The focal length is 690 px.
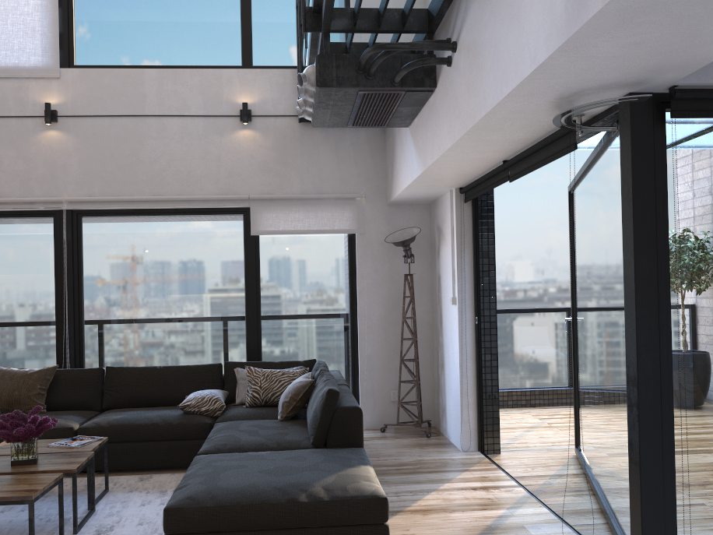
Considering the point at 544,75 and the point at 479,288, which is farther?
the point at 479,288

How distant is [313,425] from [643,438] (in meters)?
1.95

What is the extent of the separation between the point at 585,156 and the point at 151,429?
40.6m

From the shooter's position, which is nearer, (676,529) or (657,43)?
(657,43)

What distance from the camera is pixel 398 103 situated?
4.44 m

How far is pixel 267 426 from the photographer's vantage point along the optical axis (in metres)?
4.56

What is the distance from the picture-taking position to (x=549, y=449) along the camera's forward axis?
5490 millimetres

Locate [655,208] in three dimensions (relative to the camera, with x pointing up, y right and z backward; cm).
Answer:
(24, 122, -284)

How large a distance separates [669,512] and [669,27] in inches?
74.0

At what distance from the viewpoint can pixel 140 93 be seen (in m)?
6.19

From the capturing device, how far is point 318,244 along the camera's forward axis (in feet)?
20.9

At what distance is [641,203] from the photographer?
2.84 m

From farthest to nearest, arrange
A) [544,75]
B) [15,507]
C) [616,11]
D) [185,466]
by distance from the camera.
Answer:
[185,466] → [15,507] → [544,75] → [616,11]

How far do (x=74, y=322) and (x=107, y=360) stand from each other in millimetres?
438

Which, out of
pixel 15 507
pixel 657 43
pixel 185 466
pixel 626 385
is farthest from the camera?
pixel 185 466

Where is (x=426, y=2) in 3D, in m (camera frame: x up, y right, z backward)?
(1.54, 0.41, -4.07)

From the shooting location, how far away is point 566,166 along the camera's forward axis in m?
42.1

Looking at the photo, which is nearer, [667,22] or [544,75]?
[667,22]

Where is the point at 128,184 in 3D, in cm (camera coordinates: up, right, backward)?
(74, -204, -615)

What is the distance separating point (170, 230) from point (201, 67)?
4.96 ft

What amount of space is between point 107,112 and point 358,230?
2476 millimetres

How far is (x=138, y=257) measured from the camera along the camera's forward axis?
20.4 feet

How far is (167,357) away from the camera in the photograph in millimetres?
6209
